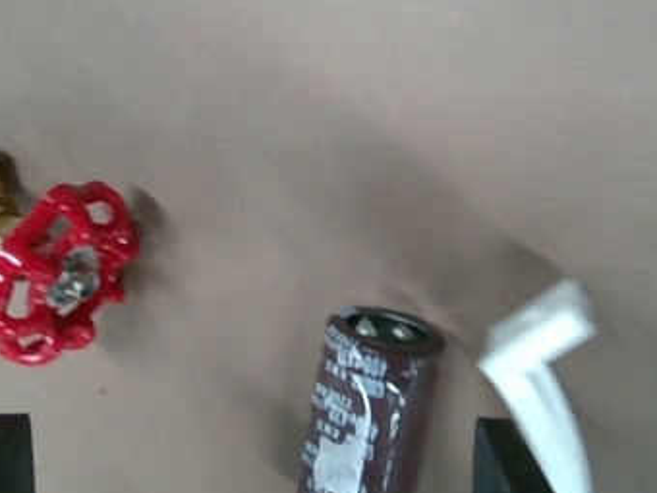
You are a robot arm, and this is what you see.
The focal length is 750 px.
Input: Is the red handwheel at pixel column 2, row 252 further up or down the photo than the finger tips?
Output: Up
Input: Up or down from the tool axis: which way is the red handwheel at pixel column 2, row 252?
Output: Up
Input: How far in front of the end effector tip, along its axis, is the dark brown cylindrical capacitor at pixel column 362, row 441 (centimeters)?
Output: 1.7 cm
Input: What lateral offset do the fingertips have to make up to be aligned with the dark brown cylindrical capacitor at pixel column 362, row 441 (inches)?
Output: Right by 1.0 in
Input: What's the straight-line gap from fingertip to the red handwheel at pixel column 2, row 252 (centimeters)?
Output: 7.6 cm
